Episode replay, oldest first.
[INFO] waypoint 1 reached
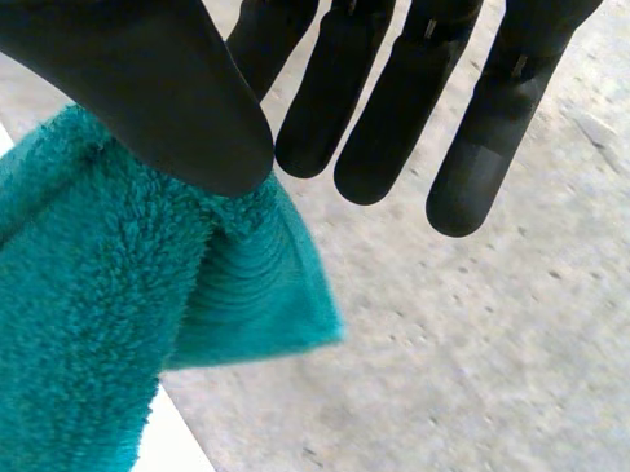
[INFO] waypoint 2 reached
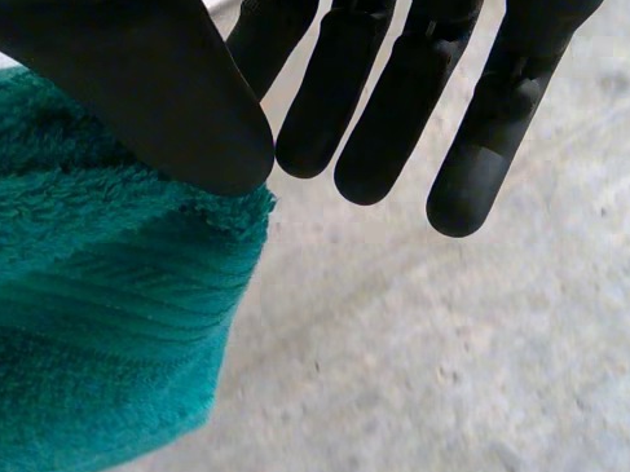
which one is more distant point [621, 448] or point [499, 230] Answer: point [499, 230]
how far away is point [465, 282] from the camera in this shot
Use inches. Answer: around 28.7 in
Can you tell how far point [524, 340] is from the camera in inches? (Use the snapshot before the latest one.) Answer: around 22.1 in
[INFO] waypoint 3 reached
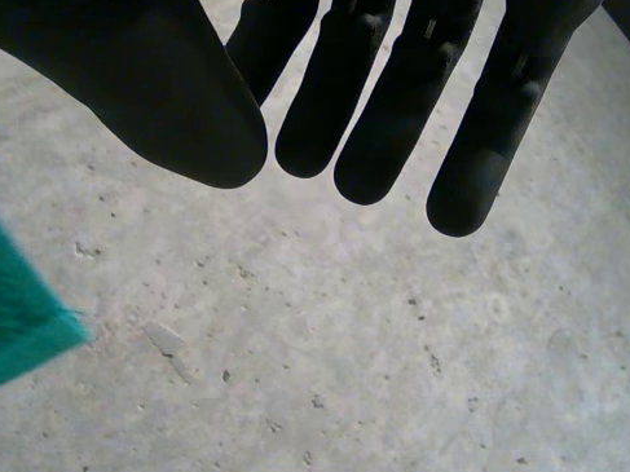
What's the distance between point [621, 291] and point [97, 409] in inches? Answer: around 33.8 in
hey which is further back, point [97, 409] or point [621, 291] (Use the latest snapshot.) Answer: point [621, 291]
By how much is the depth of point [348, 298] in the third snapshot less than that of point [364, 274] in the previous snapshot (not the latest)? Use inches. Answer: 4.4 in
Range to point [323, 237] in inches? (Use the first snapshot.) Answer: around 23.3 in
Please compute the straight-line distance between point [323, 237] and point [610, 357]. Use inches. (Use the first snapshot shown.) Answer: around 13.0 in
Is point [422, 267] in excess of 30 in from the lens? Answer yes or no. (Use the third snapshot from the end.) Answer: no
